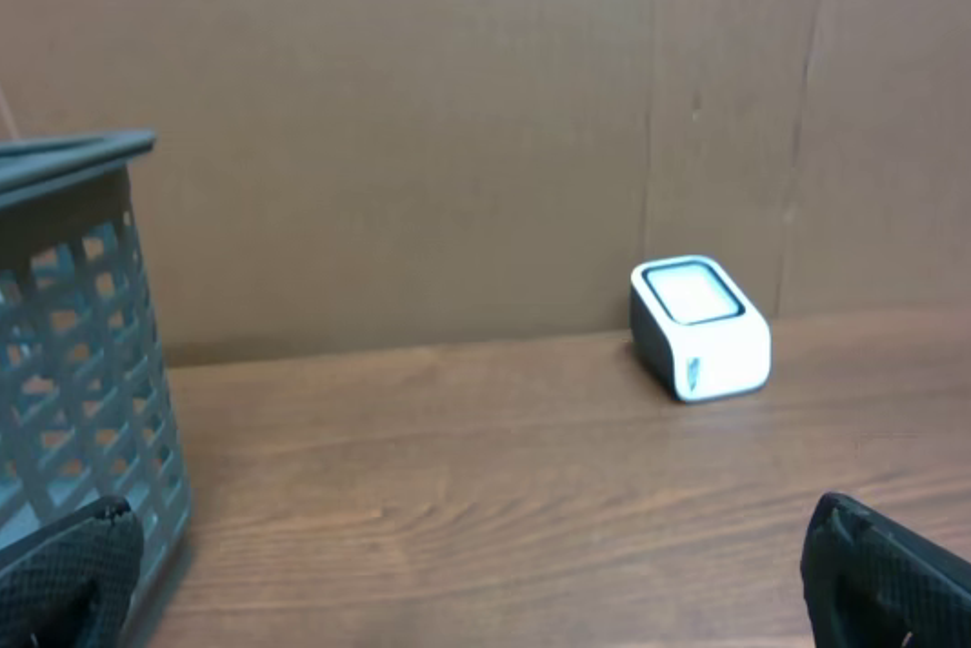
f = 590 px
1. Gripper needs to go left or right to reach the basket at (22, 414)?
left
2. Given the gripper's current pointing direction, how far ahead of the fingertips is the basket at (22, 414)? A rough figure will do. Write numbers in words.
one hundred thirty-one millimetres
